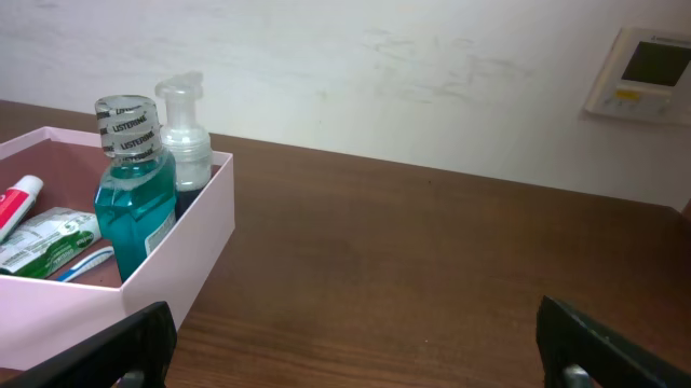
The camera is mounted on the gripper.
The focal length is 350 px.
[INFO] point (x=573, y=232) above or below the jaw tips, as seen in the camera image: Above
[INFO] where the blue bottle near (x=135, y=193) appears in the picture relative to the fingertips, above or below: Above
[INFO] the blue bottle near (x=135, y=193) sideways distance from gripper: 124mm to the left
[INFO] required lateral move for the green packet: Left
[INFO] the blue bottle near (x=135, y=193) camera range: 208mm
